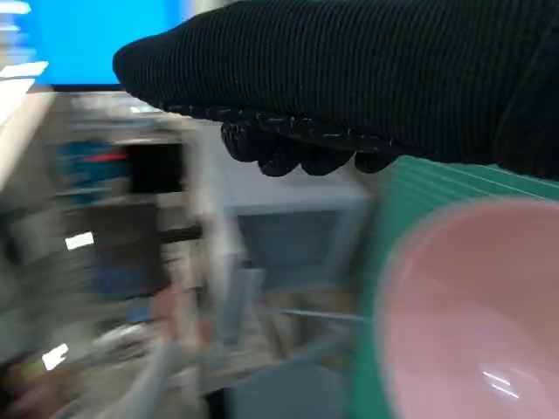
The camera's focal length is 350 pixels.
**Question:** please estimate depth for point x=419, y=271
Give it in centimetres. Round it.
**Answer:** Approximately 18 centimeters

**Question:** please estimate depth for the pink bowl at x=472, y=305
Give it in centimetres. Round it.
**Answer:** Approximately 17 centimeters

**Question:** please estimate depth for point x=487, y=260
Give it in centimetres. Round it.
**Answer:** Approximately 16 centimeters

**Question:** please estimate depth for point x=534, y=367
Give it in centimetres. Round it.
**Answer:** Approximately 16 centimeters

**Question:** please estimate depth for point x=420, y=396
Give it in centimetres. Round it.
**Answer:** Approximately 18 centimeters

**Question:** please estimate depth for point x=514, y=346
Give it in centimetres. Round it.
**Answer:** Approximately 16 centimeters

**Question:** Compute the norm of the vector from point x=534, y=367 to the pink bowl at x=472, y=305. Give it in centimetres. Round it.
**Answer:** Approximately 3 centimeters

